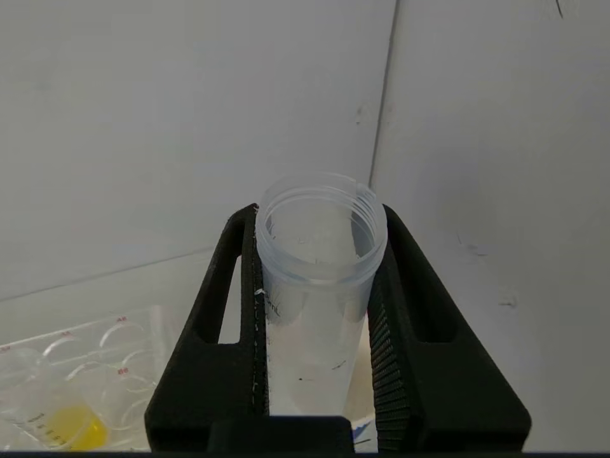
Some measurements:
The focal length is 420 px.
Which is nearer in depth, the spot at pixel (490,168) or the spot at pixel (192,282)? spot at pixel (490,168)
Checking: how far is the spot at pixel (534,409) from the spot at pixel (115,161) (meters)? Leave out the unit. 0.315
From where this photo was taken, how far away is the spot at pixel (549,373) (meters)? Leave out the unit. 0.226
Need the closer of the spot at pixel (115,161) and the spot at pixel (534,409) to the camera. spot at pixel (534,409)
